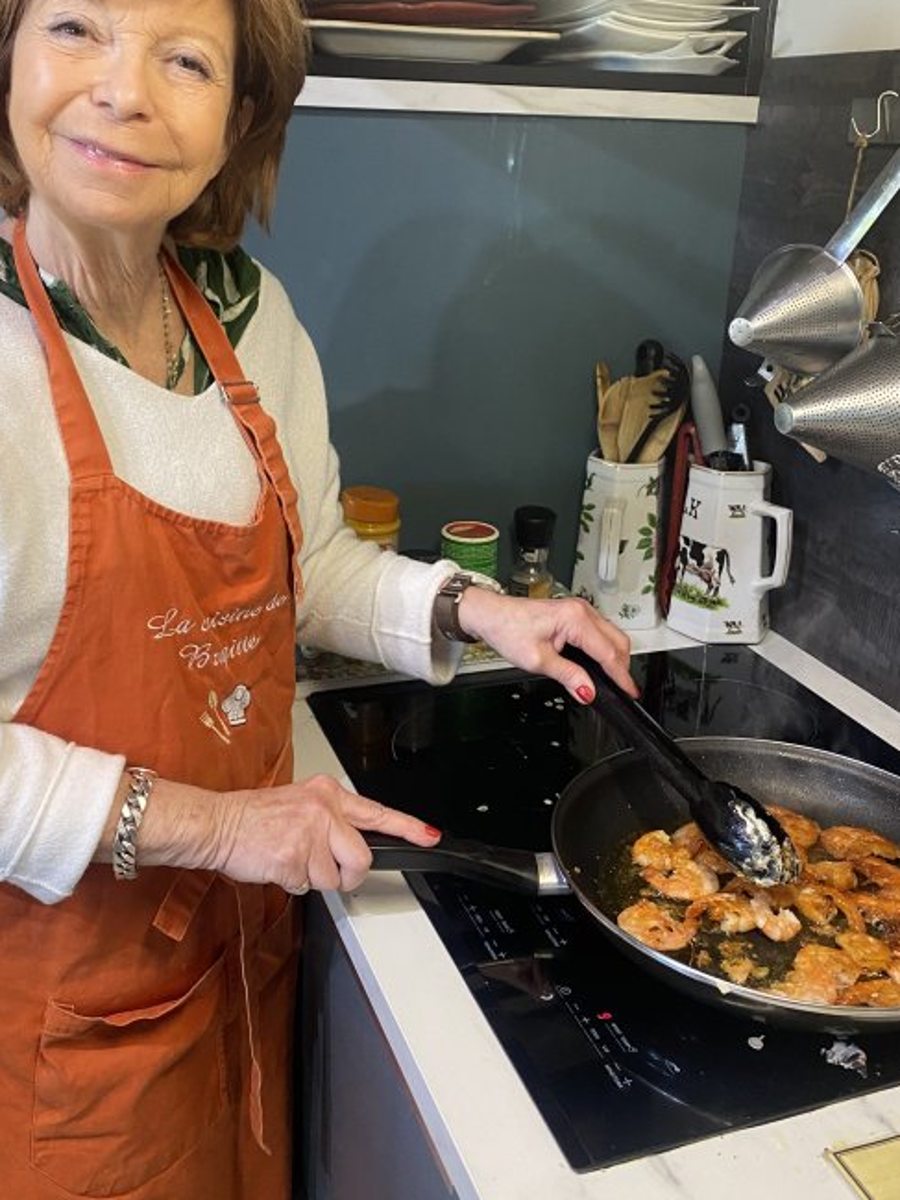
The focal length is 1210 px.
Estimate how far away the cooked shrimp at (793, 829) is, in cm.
111.9
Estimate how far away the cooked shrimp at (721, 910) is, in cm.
99.6
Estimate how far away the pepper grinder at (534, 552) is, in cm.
148.2
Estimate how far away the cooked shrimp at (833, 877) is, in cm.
105.3
